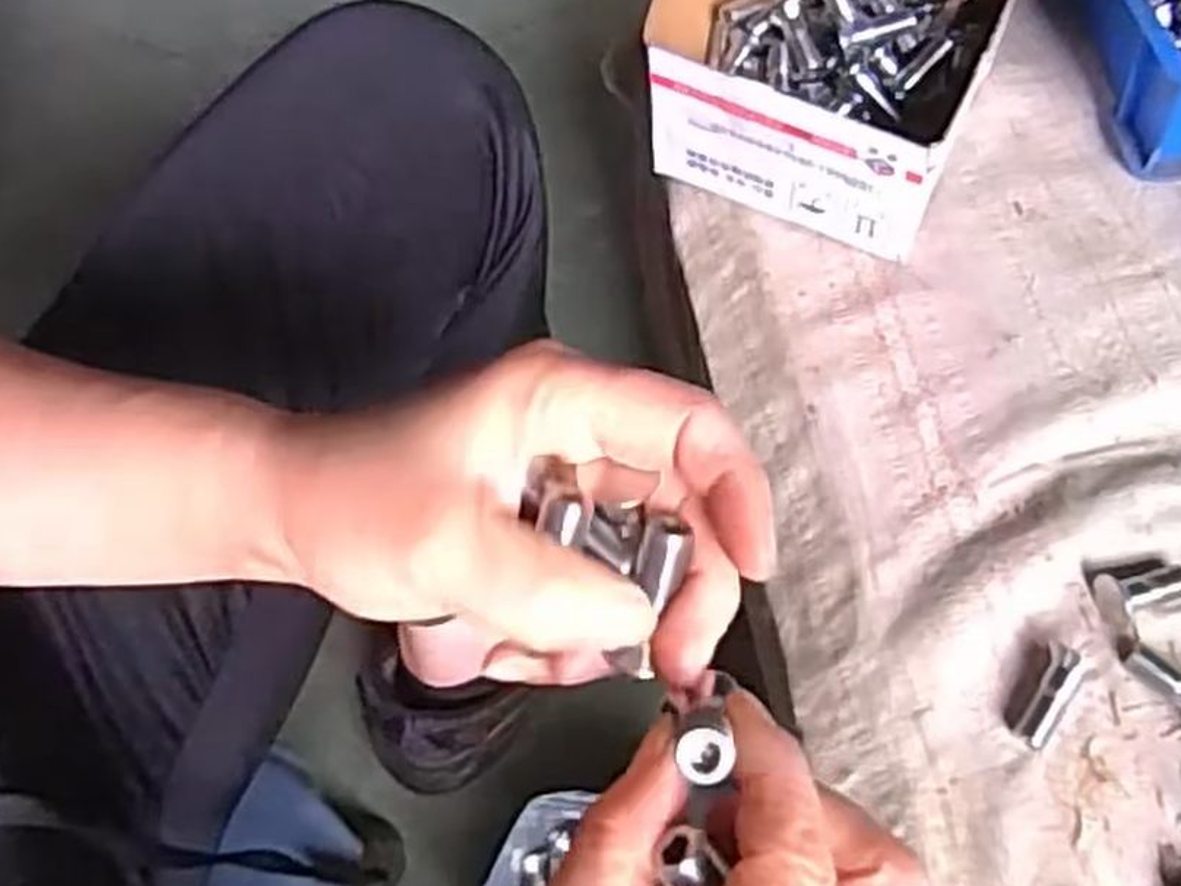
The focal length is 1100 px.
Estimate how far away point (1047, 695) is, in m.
0.38
